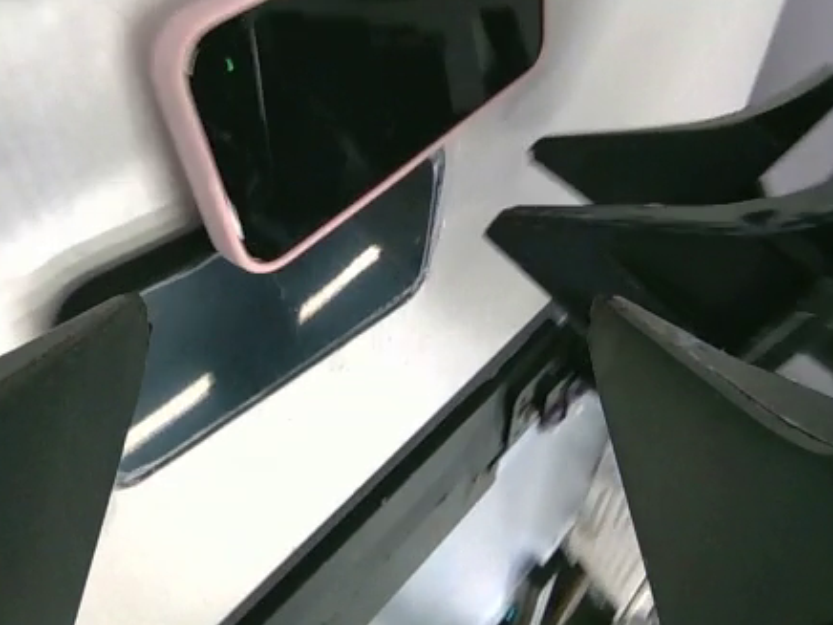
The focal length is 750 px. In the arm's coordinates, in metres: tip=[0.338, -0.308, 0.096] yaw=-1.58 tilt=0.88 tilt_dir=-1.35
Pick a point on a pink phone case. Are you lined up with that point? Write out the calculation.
Pink phone case: pixel (226, 0)
Where the gripper would land if lowered vertically: (138, 164)
Offset right in the picture ≈ 0.027 m
Offset up in the picture ≈ 0.037 m
Picture right, in the arm's axes = (cos(yaw), sin(yaw)) = (cos(-1.58), sin(-1.58)) = (-0.009, -1.000)
Picture up, in the arm's axes = (-sin(yaw), cos(yaw)) = (1.000, -0.009)
Move = offset right · picture right + offset up · picture up = 0.027 · (-0.009, -1.000) + 0.037 · (1.000, -0.009) = (0.037, -0.027) m
Goal = tip + move = (0.338, -0.308) + (0.037, -0.027) = (0.375, -0.335) m
Distance to move = √(0.037² + (-0.027)²) = 0.046 m
Lined up (within 0.02 m)? 0.046 ≥ 0.02, so no
